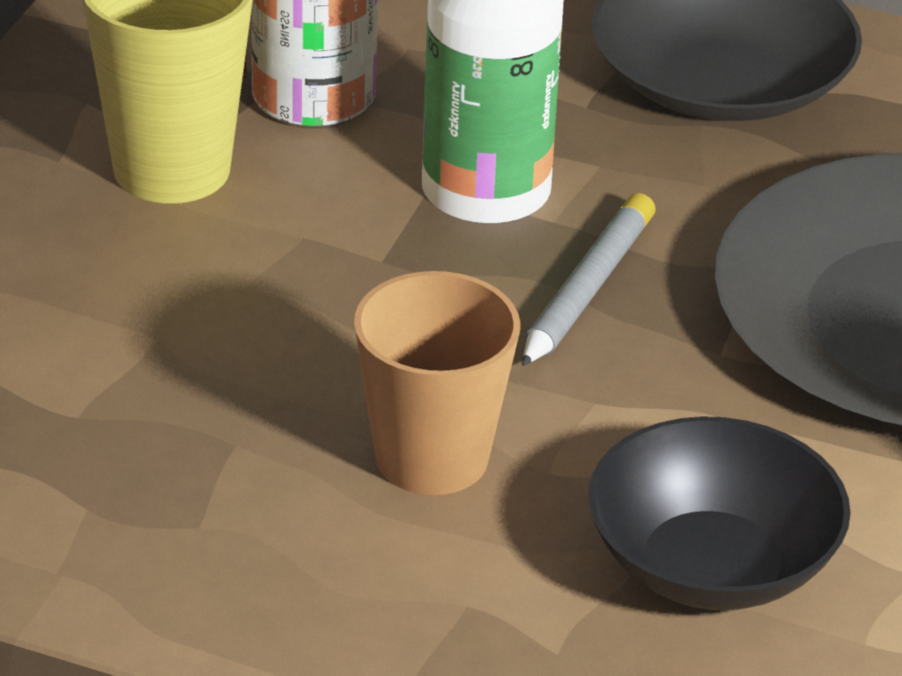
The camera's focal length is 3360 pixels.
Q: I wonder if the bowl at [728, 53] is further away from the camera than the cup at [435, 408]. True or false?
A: true
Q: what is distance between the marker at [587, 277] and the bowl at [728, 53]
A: about 23 cm
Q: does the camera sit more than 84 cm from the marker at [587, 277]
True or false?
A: true
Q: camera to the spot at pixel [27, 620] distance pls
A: about 148 cm
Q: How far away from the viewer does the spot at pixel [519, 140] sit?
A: about 168 cm
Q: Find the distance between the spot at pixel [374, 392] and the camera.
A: about 152 cm
